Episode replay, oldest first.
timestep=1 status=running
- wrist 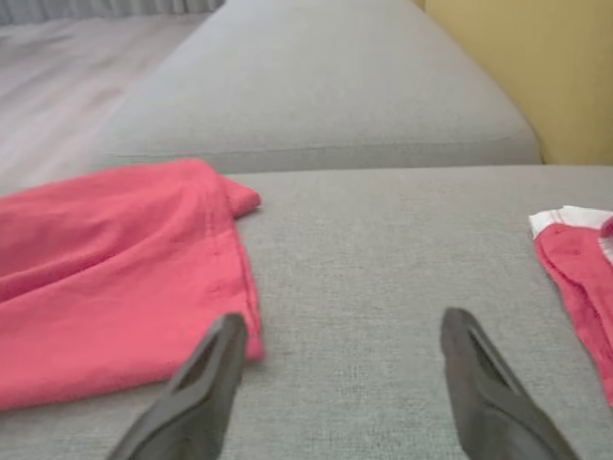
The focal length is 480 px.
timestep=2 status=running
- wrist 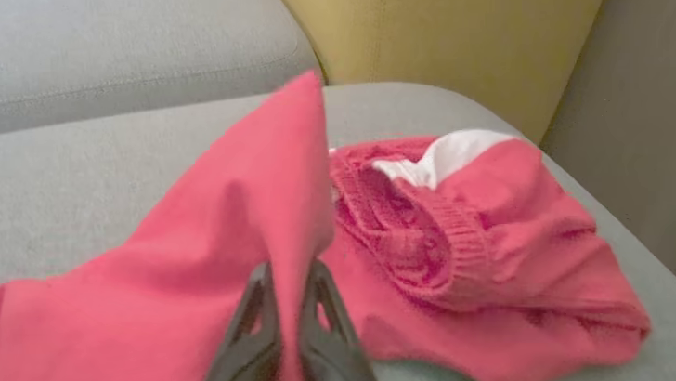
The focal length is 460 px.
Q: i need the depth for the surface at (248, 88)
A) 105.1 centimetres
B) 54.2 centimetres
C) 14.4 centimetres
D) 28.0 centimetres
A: B) 54.2 centimetres
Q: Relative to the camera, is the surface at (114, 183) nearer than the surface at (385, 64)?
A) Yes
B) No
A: A) Yes
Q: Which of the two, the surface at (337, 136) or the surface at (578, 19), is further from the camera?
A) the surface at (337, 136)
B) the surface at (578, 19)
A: B) the surface at (578, 19)
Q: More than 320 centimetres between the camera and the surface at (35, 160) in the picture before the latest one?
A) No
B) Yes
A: A) No
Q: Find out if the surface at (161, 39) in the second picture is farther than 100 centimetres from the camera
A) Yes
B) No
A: B) No
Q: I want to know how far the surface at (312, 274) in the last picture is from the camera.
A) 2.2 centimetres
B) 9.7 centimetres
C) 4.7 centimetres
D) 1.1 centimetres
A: B) 9.7 centimetres
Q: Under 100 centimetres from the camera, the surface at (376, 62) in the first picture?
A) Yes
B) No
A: A) Yes
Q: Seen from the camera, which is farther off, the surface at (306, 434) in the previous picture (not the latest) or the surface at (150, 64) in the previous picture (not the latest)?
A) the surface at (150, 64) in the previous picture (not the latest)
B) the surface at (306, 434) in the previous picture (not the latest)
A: A) the surface at (150, 64) in the previous picture (not the latest)
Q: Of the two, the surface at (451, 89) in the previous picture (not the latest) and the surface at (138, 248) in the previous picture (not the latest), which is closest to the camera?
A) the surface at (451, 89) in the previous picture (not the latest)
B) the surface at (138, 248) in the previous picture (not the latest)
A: B) the surface at (138, 248) in the previous picture (not the latest)
